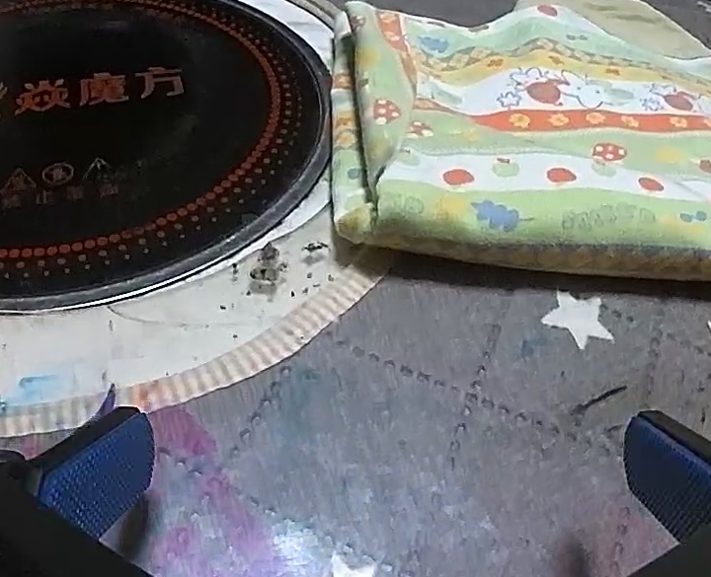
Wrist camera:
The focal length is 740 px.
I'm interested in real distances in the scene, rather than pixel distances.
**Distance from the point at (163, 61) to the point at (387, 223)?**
15.9 cm

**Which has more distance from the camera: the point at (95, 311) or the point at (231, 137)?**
The point at (231, 137).

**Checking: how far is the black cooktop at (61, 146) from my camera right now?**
Roughly 26.3 cm.

